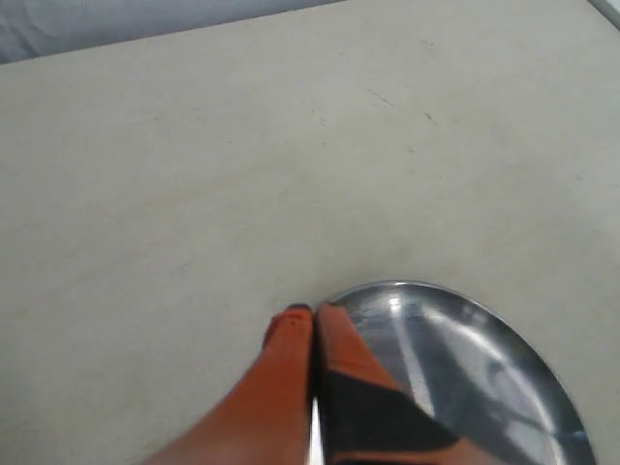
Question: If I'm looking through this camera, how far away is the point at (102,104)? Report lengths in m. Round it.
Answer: 0.39 metres.

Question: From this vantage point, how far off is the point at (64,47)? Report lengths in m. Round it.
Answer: Depth: 0.45 metres.

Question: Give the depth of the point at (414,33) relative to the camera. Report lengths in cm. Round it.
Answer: Approximately 53 centimetres.

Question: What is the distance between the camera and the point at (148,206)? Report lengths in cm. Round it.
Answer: The depth is 36 centimetres.

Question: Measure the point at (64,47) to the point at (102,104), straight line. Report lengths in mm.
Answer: The distance is about 109 millimetres.

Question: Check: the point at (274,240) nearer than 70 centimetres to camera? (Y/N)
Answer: Y

